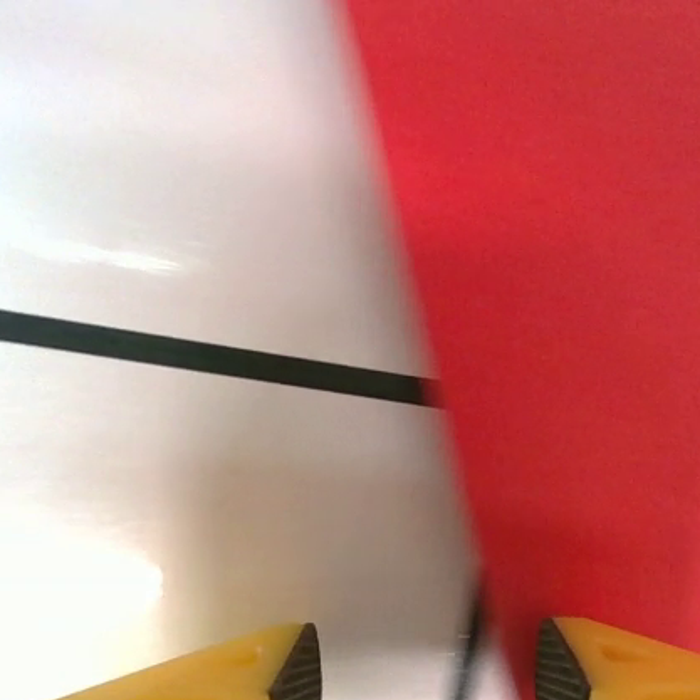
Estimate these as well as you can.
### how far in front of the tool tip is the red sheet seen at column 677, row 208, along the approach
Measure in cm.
2.6

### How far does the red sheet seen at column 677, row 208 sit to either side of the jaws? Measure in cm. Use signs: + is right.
3.4

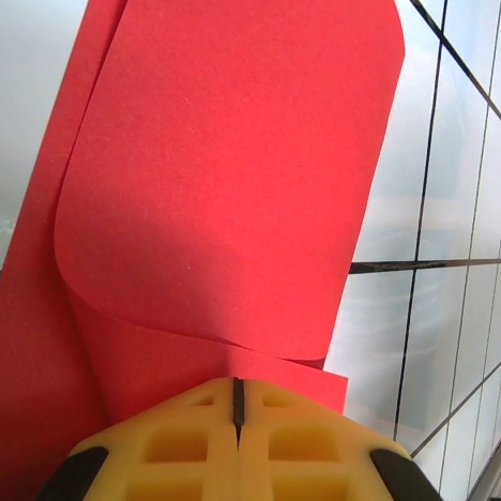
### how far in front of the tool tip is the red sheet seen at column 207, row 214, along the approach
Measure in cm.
1.2

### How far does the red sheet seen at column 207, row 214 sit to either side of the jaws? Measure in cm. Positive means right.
-0.7

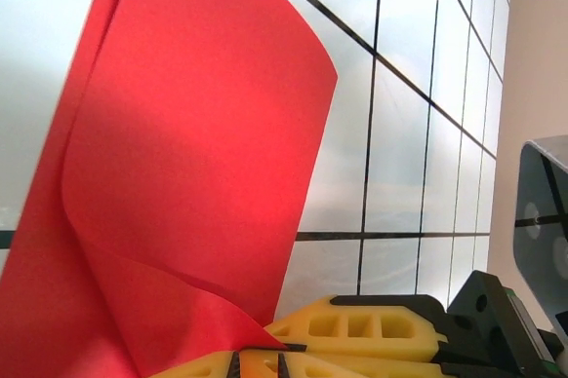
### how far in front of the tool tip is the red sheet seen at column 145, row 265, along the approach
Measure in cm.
2.3

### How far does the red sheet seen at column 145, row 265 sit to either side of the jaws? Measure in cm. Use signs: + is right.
-3.2

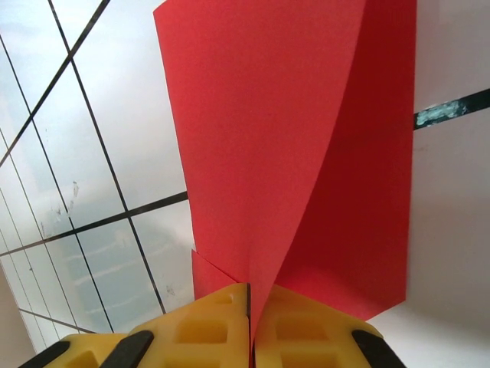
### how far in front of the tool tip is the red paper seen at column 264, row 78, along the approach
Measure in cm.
3.4

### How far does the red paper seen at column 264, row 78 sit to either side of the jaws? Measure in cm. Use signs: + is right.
0.4

